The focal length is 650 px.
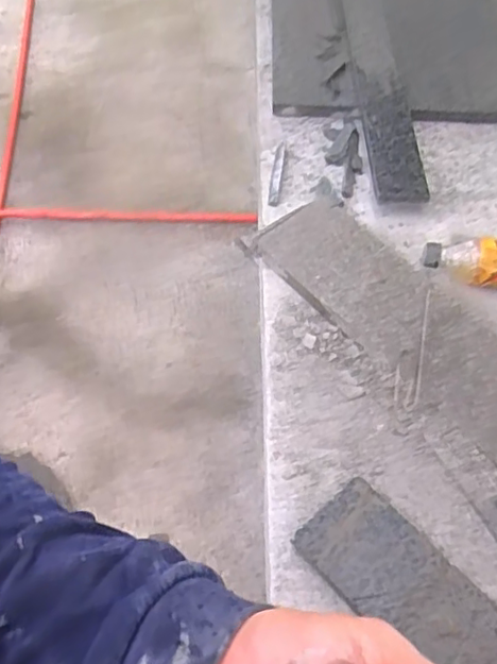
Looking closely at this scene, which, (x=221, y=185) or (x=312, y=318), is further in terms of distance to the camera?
(x=221, y=185)

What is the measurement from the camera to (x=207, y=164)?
185.4cm

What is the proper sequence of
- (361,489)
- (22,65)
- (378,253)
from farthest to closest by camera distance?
1. (22,65)
2. (378,253)
3. (361,489)

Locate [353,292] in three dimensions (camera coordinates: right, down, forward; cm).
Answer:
(12.1, -4.5, 74.6)

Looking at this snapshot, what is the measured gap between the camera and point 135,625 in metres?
0.240

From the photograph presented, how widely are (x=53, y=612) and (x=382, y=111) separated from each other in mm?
799

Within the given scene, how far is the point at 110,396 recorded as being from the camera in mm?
1540

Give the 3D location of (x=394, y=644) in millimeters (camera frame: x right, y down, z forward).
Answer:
(48, 104, 208)

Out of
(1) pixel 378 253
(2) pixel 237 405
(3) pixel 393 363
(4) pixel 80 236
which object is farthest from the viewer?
(4) pixel 80 236

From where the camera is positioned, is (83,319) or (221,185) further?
(221,185)

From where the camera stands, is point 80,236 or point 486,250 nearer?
point 486,250

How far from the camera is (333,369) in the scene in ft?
2.320

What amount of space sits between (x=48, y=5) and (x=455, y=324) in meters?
2.029

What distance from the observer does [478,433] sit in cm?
64.8

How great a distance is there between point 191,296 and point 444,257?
38.46 inches

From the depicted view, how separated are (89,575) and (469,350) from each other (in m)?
0.538

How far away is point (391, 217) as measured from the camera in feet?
2.720

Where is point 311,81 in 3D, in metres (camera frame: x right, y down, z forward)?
(0.091, -0.356, 0.936)

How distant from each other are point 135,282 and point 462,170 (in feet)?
3.258

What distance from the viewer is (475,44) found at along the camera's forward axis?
1.011m

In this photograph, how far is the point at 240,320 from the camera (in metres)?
1.619

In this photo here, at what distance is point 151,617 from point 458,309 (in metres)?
0.585

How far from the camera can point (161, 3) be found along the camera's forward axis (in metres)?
2.183
